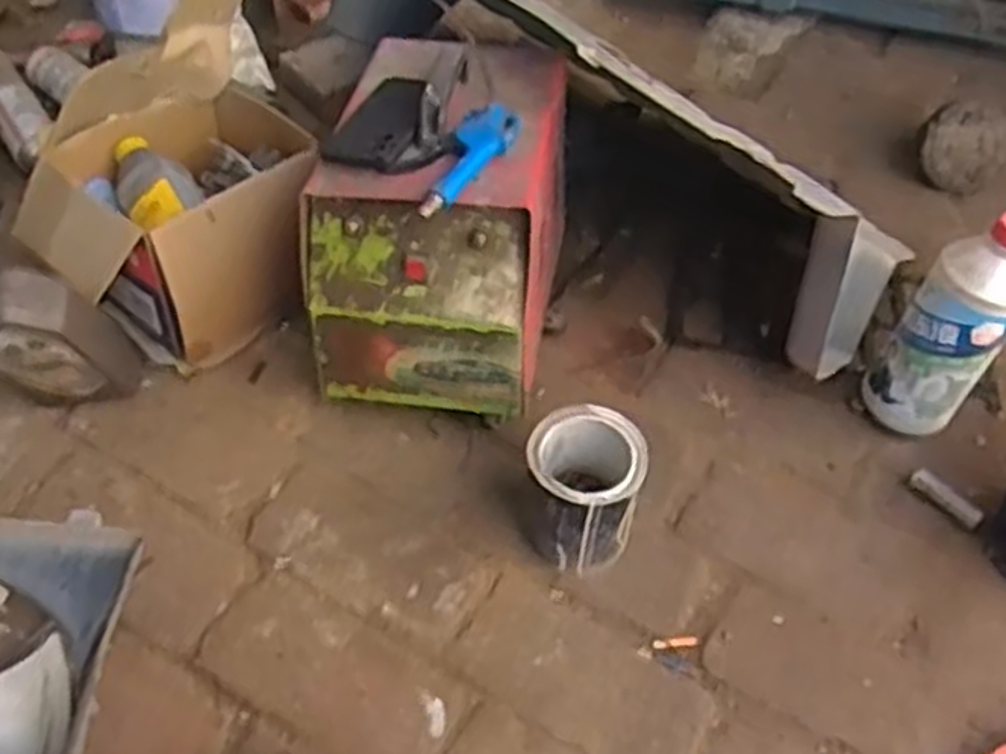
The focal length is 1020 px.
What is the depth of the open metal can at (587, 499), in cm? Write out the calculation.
Edges: (584, 403), (584, 574)
Actual span ≈ 16.2 cm
Span in the image = 574 - 403 = 171 px
Distance from the camera = focal length × actual span / span in the image = 1020 × 16.2 / 171 = 96.6 cm
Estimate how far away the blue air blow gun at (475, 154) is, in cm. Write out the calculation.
Edges: (418, 213), (519, 118)
Actual span ≈ 12.7 cm
Span in the image = √((519 - 418)² + (213 - 118)²) = 139 px
Distance from the camera = focal length × actual span / span in the image = 1020 × 12.7 / 139 = 93.2 cm
